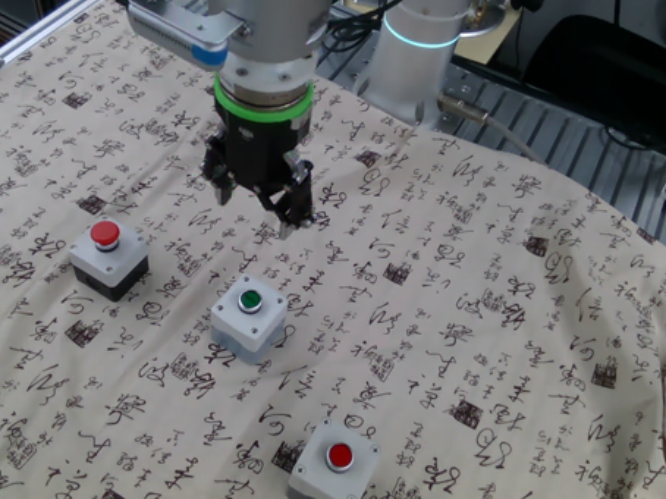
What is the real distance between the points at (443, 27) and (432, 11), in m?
0.04
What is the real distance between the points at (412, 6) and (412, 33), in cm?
4.2
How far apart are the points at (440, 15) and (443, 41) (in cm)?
5.2
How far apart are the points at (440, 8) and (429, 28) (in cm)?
3.7
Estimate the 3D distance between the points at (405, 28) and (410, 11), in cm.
3.1
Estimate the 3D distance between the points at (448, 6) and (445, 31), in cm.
4.5
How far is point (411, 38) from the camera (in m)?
1.01
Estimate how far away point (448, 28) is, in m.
1.00
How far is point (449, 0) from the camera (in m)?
0.96
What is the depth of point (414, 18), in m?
0.99
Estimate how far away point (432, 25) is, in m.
0.99
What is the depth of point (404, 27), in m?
1.01
